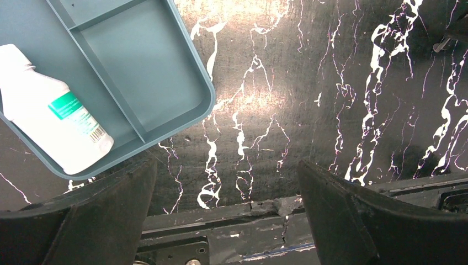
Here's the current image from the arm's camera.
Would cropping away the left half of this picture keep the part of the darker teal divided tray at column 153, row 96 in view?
No.
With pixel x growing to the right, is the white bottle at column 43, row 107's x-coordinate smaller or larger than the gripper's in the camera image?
Smaller.
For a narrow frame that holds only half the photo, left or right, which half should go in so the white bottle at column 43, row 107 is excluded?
Right.
